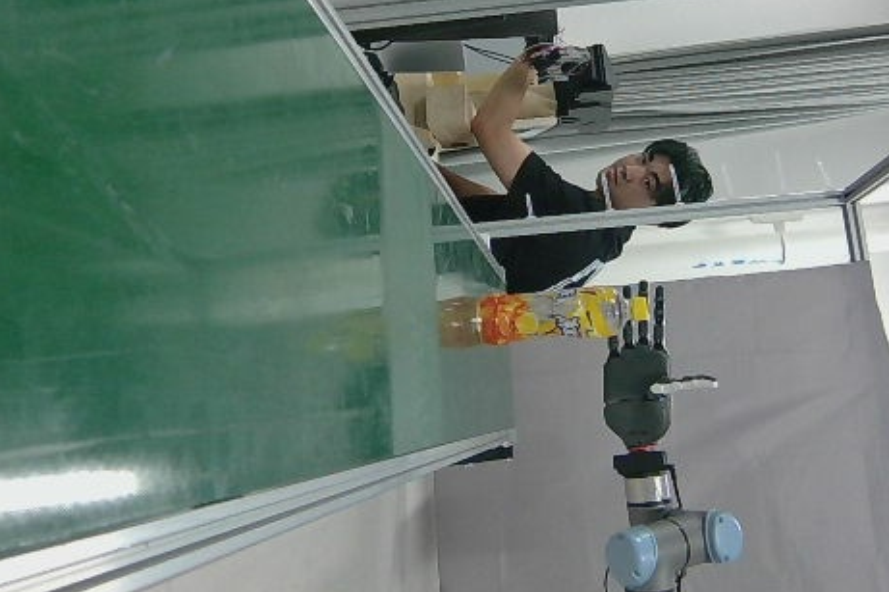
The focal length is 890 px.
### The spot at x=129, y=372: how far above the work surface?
About 0.000 meters

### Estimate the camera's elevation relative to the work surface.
About 0.130 meters

